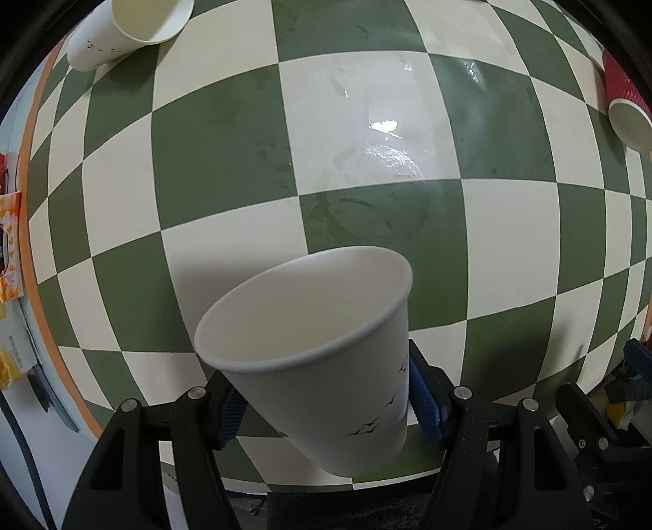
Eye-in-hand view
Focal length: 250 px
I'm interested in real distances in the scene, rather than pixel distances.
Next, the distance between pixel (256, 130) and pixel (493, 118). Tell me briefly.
approx 13.1 cm
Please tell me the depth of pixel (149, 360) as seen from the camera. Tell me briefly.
Depth: 14.5 cm.
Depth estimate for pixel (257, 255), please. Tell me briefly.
Depth: 12.5 cm.
